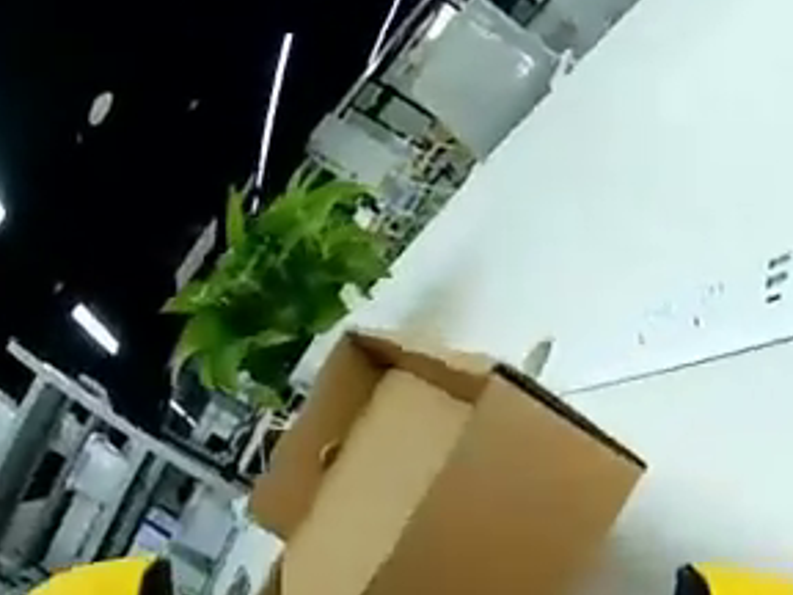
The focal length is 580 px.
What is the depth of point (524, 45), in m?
1.59
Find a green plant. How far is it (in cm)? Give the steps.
Position in the image: (268, 296)
Edges: (217, 389), (338, 179)
Apparent size = sqrt((338 - 217)^2 + (389 - 179)^2) = 242 px
Actual size ≈ 32.9 cm
Depth = focal length * actual size / apparent size = 580 * 32.9 / 242 = 78.9 cm
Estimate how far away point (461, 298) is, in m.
0.73
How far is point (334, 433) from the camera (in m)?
0.40
